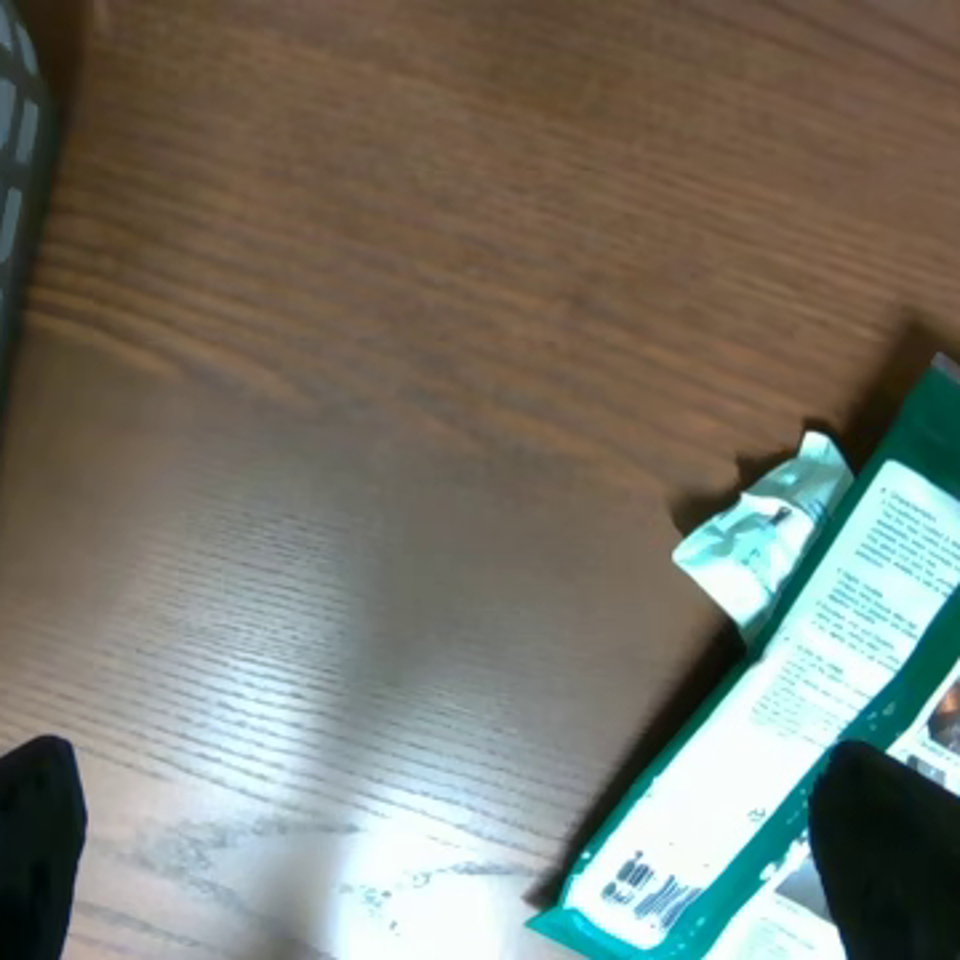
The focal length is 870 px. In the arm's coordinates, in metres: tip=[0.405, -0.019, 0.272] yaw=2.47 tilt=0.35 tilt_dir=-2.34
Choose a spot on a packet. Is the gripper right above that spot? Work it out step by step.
Packet: at (740, 556)
Where the gripper would land: (413, 487)
Gap right in the picture ≈ 0.135 m
Gap up in the picture ≈ -0.025 m
Picture right, in the arm's axes = (cos(yaw), sin(yaw)) = (cos(2.47), sin(2.47)) = (-0.783, 0.622)
Picture up, in the arm's axes = (-sin(yaw), cos(yaw)) = (-0.622, -0.783)
Move = gap right × picture right + gap up × picture up = 0.135 × (-0.783, 0.622) + (-0.025) × (-0.622, -0.783) = (-0.090, 0.104) m
Goal = tip + move = (0.405, -0.019) + (-0.090, 0.104) = (0.315, 0.085) m
Length of the move = √((-0.090)² + 0.104²) = 0.138 m
Lined up (within 0.02 m)? 0.138 ≥ 0.02, so no
